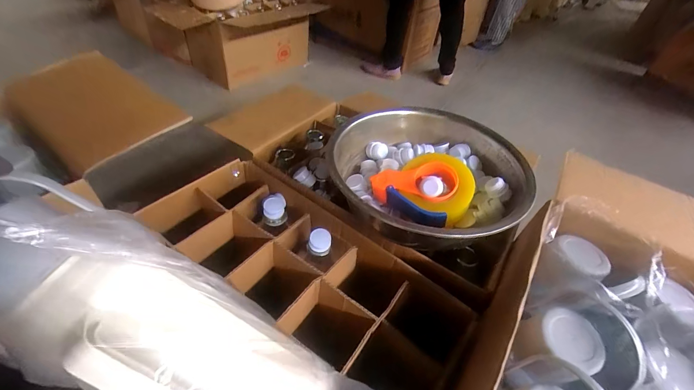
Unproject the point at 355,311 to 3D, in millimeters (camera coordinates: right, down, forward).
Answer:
(13, 191, 525)

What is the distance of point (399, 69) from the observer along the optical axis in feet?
6.508

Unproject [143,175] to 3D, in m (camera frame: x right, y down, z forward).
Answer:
(-0.808, -0.078, 1.274)

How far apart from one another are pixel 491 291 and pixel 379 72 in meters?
1.800

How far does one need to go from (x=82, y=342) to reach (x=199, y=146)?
1.235 metres

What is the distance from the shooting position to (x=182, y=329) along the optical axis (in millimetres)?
314

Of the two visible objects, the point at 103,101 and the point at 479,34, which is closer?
the point at 103,101

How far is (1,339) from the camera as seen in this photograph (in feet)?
0.864

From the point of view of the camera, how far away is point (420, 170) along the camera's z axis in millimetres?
595

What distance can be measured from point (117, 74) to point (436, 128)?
2.953 feet

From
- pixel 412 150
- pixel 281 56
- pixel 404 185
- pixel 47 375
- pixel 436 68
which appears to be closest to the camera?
pixel 47 375

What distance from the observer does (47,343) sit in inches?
10.48

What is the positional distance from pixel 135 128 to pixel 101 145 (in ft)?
0.581

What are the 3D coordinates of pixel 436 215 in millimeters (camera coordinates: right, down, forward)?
(154, 34, 552)

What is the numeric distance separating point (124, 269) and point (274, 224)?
0.359 metres

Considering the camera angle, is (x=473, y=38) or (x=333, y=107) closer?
(x=333, y=107)

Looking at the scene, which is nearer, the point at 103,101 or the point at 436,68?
the point at 103,101

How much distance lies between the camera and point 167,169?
1307 millimetres

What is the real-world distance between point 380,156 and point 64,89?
102.2 cm

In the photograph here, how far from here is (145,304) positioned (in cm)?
30.0

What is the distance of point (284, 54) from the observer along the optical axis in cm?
183.2

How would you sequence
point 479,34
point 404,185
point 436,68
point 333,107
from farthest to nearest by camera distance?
point 479,34, point 436,68, point 333,107, point 404,185

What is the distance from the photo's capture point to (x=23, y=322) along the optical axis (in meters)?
0.266
